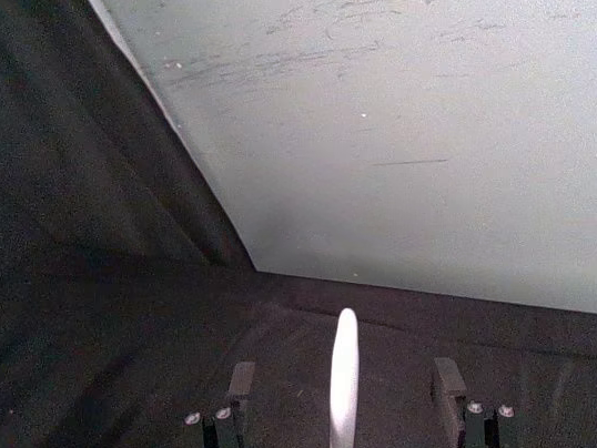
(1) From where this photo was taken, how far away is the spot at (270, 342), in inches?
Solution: 17.1 inches.
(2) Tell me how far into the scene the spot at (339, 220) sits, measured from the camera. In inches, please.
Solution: 33.9 inches.
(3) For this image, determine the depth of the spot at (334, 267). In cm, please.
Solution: 97.3 centimeters.
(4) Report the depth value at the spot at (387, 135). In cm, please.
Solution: 67.7 centimeters.
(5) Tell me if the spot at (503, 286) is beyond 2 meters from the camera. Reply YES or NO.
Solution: NO.
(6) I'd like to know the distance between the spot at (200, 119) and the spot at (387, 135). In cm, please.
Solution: 38.3 centimeters.
